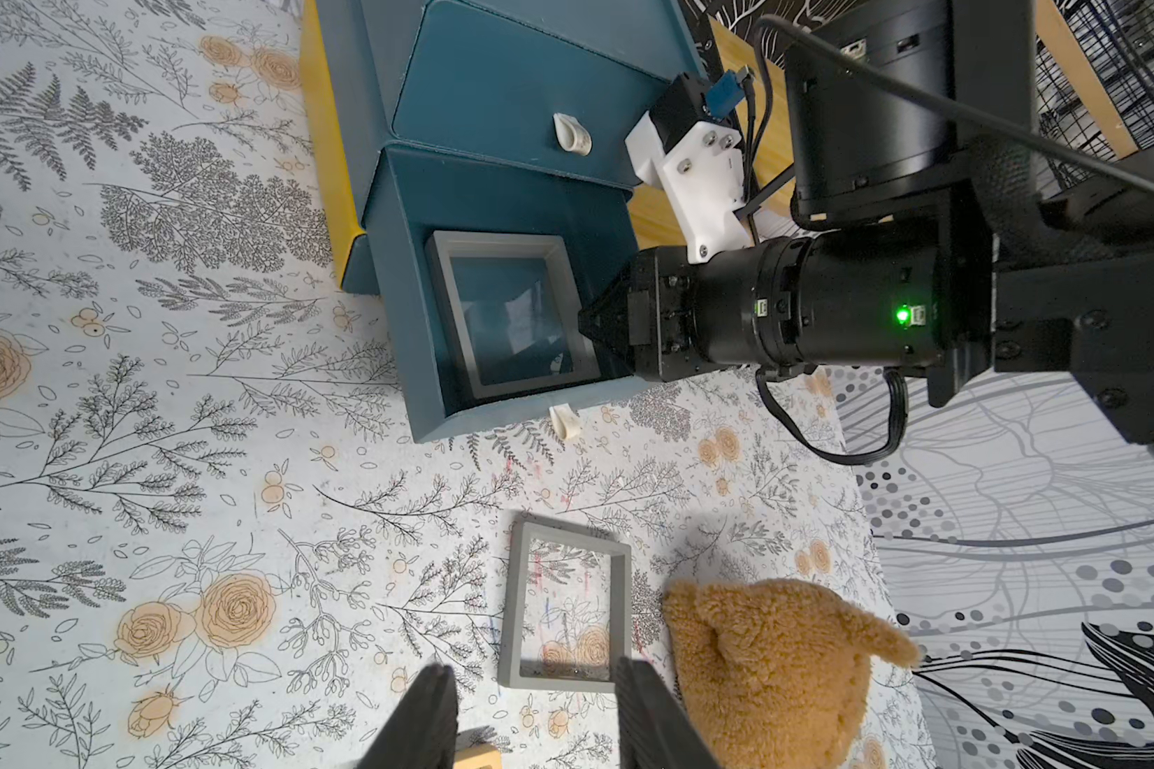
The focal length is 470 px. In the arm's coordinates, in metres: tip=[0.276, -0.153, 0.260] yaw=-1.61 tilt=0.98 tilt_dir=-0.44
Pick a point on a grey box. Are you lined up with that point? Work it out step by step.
Grey box: at (566, 609)
Spot straight below the gripper: (328, 644)
Gap right in the image ≈ 0.180 m
Gap up in the image ≈ 0.021 m
Image right, in the arm's axes = (cos(yaw), sin(yaw)) = (cos(-1.61), sin(-1.61)) = (-0.039, -0.999)
Image up, in the arm's axes = (-sin(yaw), cos(yaw)) = (0.999, -0.039)
Move = gap right × image right + gap up × image up = 0.180 × (-0.039, -0.999) + 0.021 × (0.999, -0.039) = (0.014, -0.181) m
Goal = tip + move = (0.276, -0.153) + (0.014, -0.181) = (0.290, -0.334) m
Distance to move = √(0.014² + (-0.181)²) = 0.182 m
Lined up (within 0.02 m)? 0.182 ≥ 0.02, so no
